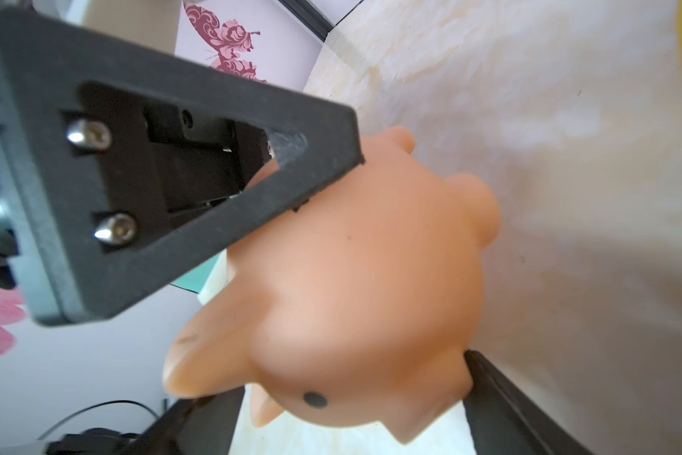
Viewed through the wrist-mounted camera, the glossy peach-tan plastic piggy bank is displaced vertically from the gripper's boresight by 43 mm up.
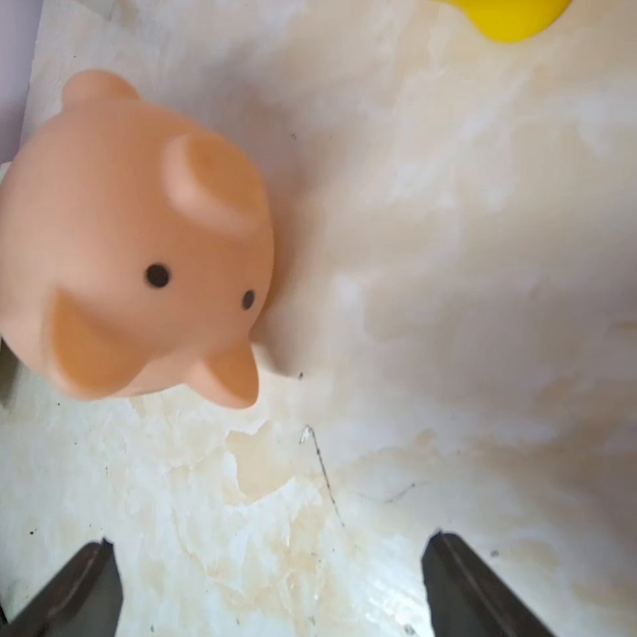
Viewed through the wrist-mounted camera, the glossy peach-tan plastic piggy bank is displaced vertically from the gripper's boresight by 48 mm up.
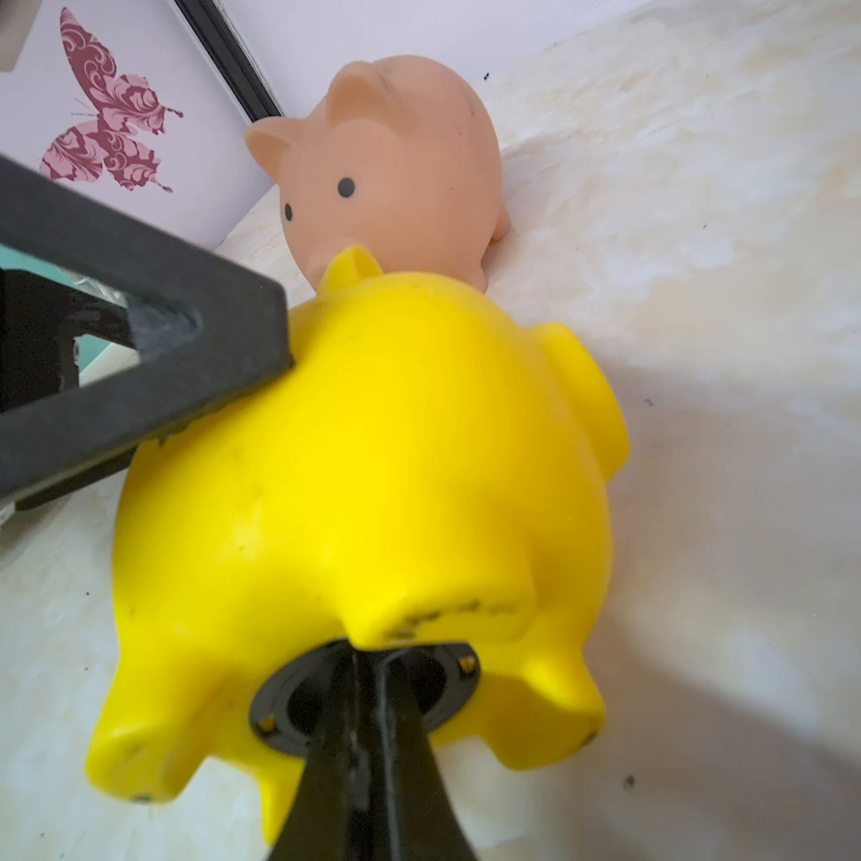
Viewed through the wrist-mounted camera, the peach piggy bank at x=385, y=171 is displaced vertically from the gripper's boresight by 83 mm up.
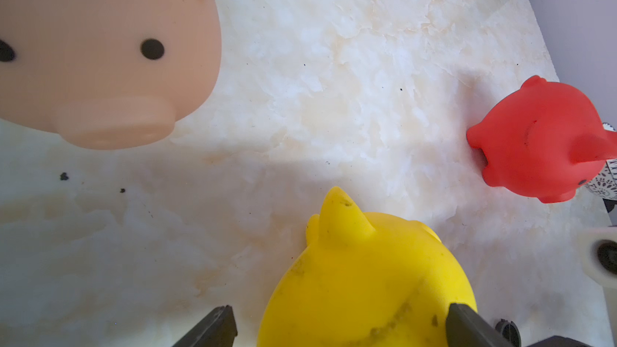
Viewed through the wrist-mounted camera, the pig at x=102, y=44 is displaced vertically from the gripper's boresight by 89 mm up.
